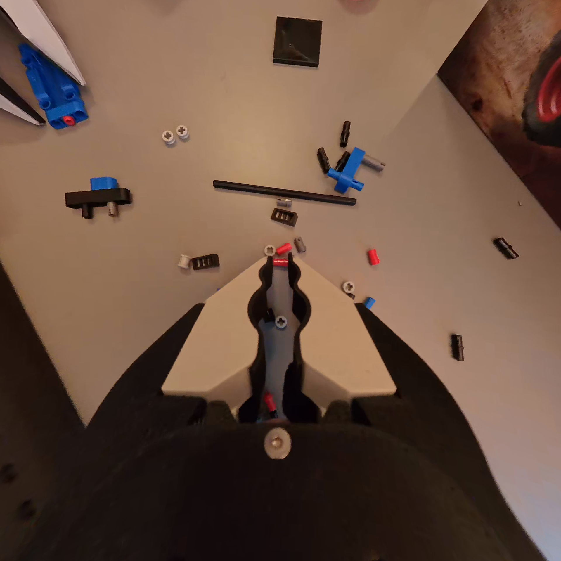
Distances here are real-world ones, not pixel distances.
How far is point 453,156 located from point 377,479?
19.9 cm

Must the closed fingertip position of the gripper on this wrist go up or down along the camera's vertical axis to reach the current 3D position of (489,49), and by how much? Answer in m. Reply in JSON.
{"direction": "up", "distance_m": 0.118}

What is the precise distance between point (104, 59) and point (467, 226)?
273 millimetres

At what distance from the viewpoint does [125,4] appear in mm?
164

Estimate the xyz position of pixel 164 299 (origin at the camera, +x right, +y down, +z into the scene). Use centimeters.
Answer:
(-7.4, 1.2, 15.2)

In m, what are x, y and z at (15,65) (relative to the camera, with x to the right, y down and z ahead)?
(-0.179, -0.145, 0.159)

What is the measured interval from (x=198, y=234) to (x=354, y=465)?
145 mm

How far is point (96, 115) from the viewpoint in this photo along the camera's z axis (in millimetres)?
158

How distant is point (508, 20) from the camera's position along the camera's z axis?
12.3 cm

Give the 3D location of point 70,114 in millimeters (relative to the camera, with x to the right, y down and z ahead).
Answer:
(-135, -107, 152)

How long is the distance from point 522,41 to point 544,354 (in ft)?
0.599

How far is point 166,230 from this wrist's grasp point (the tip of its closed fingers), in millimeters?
78

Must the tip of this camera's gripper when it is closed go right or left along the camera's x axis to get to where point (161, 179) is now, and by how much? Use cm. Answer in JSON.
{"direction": "left", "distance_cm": 8.0}

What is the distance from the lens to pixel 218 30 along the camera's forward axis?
0.165 meters

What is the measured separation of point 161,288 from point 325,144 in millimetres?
146

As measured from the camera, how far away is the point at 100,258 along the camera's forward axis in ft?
0.499

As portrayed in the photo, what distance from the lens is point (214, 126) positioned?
160 millimetres

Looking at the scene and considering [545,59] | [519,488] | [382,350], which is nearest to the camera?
[382,350]

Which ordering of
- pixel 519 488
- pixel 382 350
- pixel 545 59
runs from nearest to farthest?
1. pixel 382 350
2. pixel 545 59
3. pixel 519 488

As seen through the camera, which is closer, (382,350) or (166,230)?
(382,350)

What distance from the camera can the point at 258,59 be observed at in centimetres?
16.4

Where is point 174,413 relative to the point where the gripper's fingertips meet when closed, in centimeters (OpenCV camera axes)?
(-2.7, 4.8, -9.4)

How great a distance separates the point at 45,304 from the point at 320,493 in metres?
0.190

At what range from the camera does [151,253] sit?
0.153m

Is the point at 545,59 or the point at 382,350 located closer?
the point at 382,350

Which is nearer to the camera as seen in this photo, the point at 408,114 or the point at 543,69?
the point at 543,69

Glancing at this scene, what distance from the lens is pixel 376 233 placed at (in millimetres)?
158
